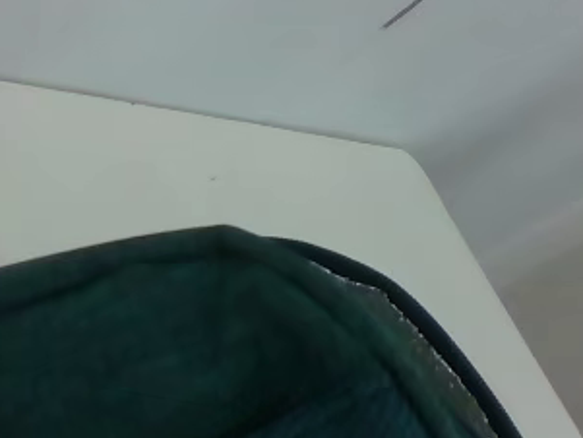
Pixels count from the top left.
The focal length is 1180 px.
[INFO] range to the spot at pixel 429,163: 99.2 centimeters.
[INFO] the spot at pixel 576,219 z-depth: 141.7 centimeters.
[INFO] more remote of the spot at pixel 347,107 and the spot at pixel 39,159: The spot at pixel 347,107.
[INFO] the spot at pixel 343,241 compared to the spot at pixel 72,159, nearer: The spot at pixel 72,159.
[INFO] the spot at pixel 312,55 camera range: 69.8 centimeters.
